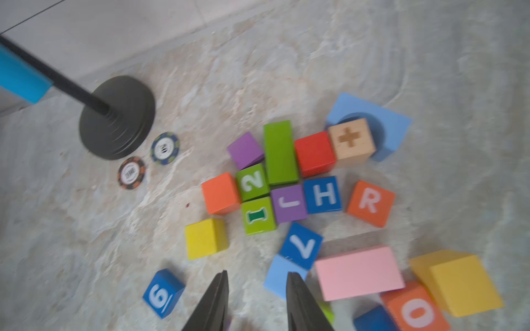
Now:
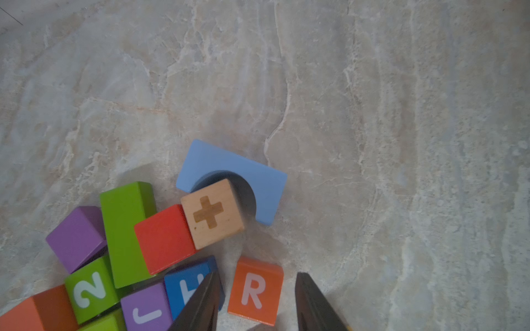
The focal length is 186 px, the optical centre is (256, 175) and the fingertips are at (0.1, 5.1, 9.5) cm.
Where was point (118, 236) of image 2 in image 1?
[275, 150]
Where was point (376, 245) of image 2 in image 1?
[477, 194]
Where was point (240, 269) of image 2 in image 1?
[359, 185]
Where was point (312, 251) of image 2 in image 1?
[415, 189]
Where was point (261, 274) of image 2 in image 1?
[377, 190]
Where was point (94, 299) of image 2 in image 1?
[255, 187]
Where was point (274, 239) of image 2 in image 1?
[383, 176]
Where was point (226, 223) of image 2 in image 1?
[361, 145]
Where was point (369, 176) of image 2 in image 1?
[475, 140]
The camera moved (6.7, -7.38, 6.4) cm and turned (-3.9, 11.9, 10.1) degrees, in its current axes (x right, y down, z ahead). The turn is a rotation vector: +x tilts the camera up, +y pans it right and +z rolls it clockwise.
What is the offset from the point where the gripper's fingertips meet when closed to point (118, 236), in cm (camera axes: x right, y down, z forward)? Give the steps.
Same point in image 1: (275, 150)
Lens distortion: small
With the camera's turn undone = (275, 150) rotated by (3.9, -11.9, -10.1) degrees = (231, 137)
Shift in x = 231 - 118 = 113 px
Pixels from centre = 231 - 256 = -25 px
Depth = (focal length * move right - pixels from centre * move ahead) / shift = (186 * 6.7 - (-25) * 6.4) / 113 = (1246.2 - (-160)) / 113 = 1406.2 / 113 = 12.4 cm
Right of the camera ≈ -9.2 cm
Down from the camera ≈ 3.8 cm
From the fingertips = (right, down, depth) - fingertips = (-9.2, 3.8, 12.4) - (0.1, 5.1, 9.5) = (-9.3, -1.3, 2.9) cm
Would closing now pinch that exact spot? no
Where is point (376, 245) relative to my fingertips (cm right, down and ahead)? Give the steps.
Same point in image 1: (477, 194)
Lens distortion: small
With the camera's turn undone = (477, 194) rotated by (3.9, -11.9, -10.1) degrees = (401, 150)
Shift in y = 150 - 245 = -95 px
Pixels from centre = 150 - 175 = -25 px
Depth = (focal length * move down - pixels from centre * move ahead) / shift = (186 * (-7.38) - (-25) * 6.4) / (-95) = (-1372.68 - (-160)) / (-95) = -1212.68 / (-95) = 12.8 cm
Right of the camera ≈ 8.3 cm
Down from the camera ≈ 4.5 cm
From the fingertips = (right, down, depth) - fingertips = (8.3, 4.5, 12.8) - (0.1, 5.1, 9.5) = (8.2, -0.6, 3.3) cm
Would closing now pinch that exact spot? no
